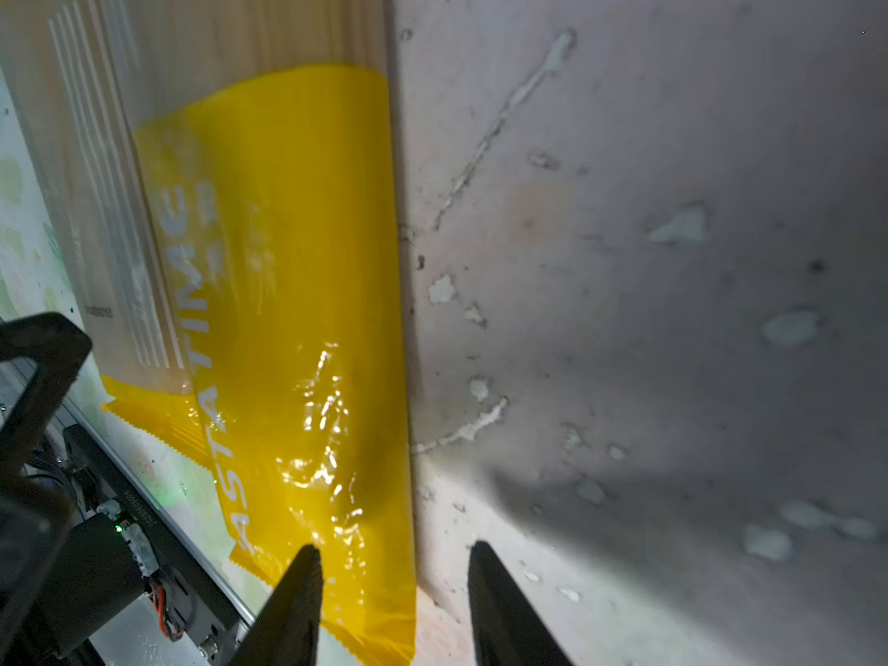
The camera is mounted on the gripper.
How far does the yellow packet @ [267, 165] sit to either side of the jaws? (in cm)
left by 2.6 cm
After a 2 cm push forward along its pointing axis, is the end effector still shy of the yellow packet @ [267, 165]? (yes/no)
yes
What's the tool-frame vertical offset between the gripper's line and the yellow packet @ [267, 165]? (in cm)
up by 8.4 cm
